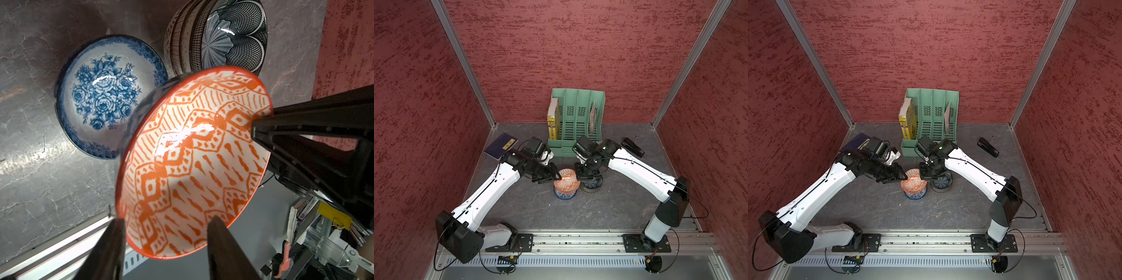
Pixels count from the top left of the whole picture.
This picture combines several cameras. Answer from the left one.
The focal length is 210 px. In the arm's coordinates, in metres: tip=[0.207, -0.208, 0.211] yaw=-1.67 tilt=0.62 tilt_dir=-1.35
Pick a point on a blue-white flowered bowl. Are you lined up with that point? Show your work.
Blue-white flowered bowl: at (102, 92)
Going straight down, the gripper lands at: (128, 181)
Gap right in the image ≈ 0.031 m (as if seen from straight overhead; perspective puts the point's pixel left of the landing spot)
Gap up in the image ≈ 0.024 m
Image right, in the arm's axes = (cos(yaw), sin(yaw)) = (cos(-1.67), sin(-1.67)) = (-0.099, -0.995)
Image up, in the arm's axes = (-sin(yaw), cos(yaw)) = (0.995, -0.099)
Move = gap right · image right + gap up · image up = 0.031 · (-0.099, -0.995) + 0.024 · (0.995, -0.099) = (0.021, -0.033) m
Target = tip + move = (0.207, -0.208) + (0.021, -0.033) = (0.228, -0.241) m
Length of the move = √(0.021² + (-0.033)²) = 0.039 m
Lined up (within 0.02 m)? 0.039 ≥ 0.02, so no
